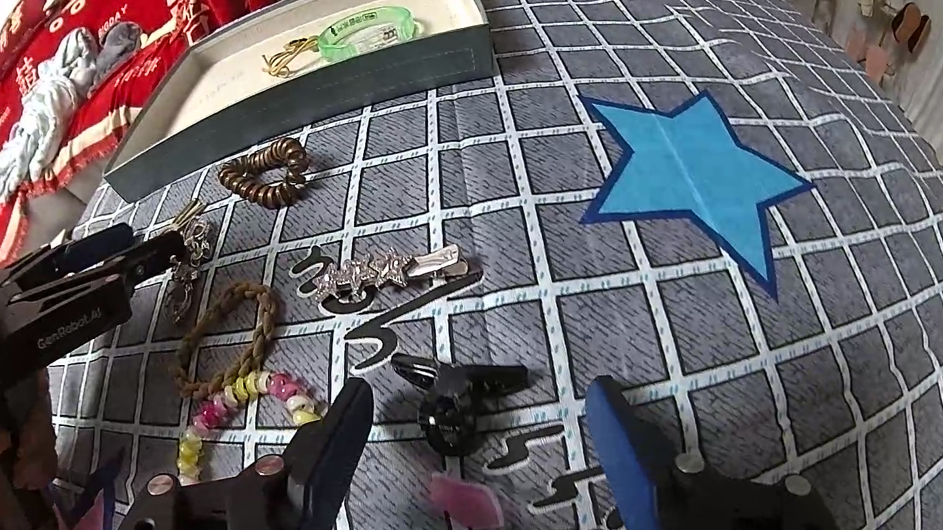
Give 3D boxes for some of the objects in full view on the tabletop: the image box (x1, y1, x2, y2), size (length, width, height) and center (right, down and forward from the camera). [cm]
- black hair claw clip: [391, 353, 529, 457], [4.4, 3.0, 1.6], [-0.6, 4.3, 11.8] cm

